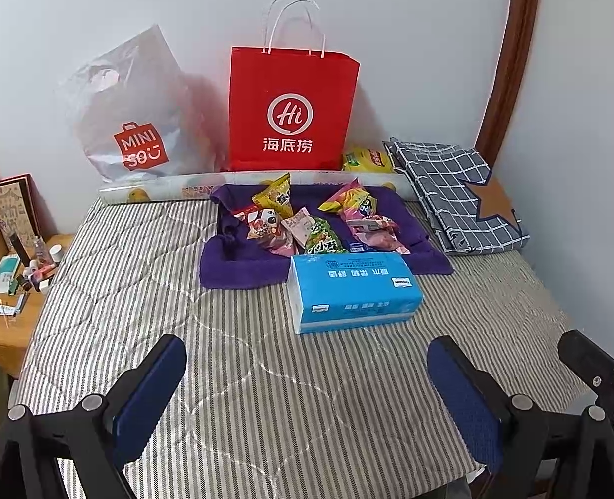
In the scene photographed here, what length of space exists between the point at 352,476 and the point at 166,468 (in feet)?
0.604

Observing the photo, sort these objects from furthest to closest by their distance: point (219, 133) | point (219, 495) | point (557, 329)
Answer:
point (219, 133) > point (557, 329) > point (219, 495)

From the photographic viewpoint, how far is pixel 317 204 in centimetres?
57.1

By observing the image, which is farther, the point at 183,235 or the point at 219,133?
the point at 219,133

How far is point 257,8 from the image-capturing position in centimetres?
46.5

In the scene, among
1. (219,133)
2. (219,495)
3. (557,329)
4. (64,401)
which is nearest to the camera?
(219,495)

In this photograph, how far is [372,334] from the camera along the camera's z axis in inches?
14.85

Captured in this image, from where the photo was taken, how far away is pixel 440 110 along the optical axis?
69.0 centimetres

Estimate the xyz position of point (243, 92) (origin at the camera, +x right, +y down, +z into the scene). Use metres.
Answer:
(-0.113, -0.281, 0.490)

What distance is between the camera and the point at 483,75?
0.627 metres

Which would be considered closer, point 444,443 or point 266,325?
point 444,443

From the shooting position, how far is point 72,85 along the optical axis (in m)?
0.355

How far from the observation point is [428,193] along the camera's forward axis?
0.551m

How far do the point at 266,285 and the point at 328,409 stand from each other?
0.621 ft

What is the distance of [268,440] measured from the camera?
261mm

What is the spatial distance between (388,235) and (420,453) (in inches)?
12.56

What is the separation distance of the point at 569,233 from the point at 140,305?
2.787 ft

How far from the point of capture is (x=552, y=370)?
0.341 metres

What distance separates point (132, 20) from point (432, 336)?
2.577 feet

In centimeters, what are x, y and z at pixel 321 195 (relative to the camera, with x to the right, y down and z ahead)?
(2.8, -10.2, 58.0)

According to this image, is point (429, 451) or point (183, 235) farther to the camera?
point (183, 235)

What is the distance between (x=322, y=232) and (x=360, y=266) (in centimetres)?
8.6

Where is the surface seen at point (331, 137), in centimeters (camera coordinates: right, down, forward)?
(4.9, -22.1, 57.4)
